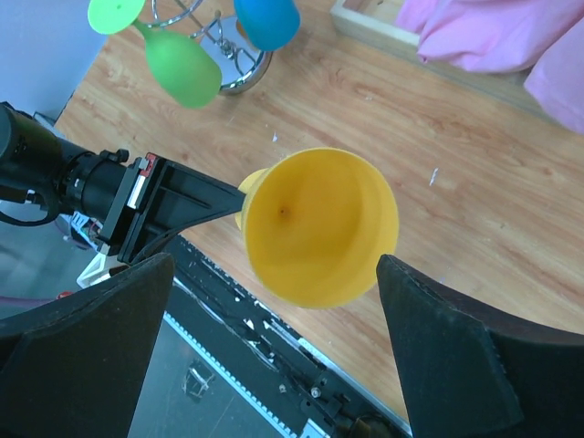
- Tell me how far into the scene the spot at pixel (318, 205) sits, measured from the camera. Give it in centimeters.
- Roughly 24.4 centimeters from the viewpoint.
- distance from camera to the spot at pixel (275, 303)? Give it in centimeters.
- That's 54.2 centimeters.
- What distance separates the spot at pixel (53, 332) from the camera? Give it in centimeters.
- Somewhere near 7.4 centimeters.
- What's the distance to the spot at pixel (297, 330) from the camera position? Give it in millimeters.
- The camera is 523 millimeters from the spot at pixel (297, 330).
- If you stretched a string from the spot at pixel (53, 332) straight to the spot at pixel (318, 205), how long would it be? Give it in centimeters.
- roughly 18.6 centimeters
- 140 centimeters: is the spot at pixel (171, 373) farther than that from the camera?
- No
